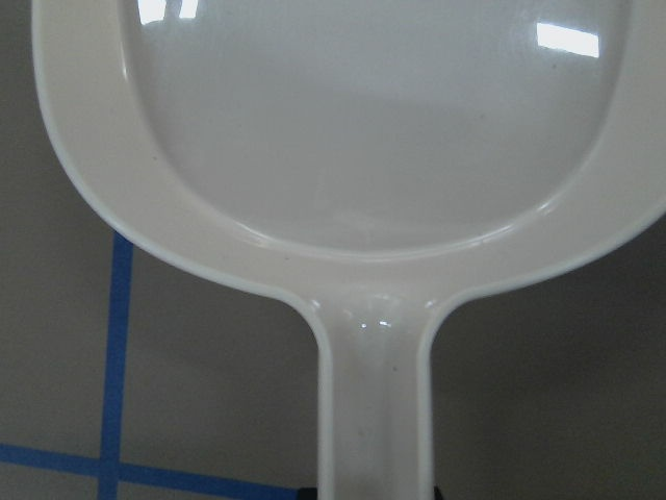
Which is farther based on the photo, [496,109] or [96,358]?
[96,358]

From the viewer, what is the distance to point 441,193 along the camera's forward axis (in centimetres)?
18.3

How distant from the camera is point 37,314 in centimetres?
23.9

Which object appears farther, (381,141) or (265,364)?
(265,364)

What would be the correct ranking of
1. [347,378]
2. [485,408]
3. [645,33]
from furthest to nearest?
[485,408]
[645,33]
[347,378]

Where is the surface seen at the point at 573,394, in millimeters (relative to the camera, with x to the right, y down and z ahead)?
(112, 66, 225)

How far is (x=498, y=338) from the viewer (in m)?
0.23

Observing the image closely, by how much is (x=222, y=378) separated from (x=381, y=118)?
5.61 inches

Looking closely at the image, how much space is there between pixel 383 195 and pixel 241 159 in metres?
0.06

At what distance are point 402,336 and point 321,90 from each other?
0.10 m

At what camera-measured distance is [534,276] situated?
0.467 feet

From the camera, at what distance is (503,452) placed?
229 millimetres

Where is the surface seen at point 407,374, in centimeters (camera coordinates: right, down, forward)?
(2.1, 3.4, 13.7)

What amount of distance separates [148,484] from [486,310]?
18.7cm

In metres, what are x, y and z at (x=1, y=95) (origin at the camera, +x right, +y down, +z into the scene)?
(-0.160, -0.076, 0.232)

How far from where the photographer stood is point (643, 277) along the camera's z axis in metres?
0.22

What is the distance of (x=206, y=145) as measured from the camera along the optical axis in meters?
0.19

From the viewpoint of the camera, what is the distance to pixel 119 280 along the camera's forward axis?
0.771 ft

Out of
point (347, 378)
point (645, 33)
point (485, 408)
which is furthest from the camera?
point (485, 408)

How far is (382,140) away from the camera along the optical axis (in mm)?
186

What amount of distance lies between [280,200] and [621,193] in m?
0.12

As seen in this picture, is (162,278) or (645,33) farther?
(162,278)
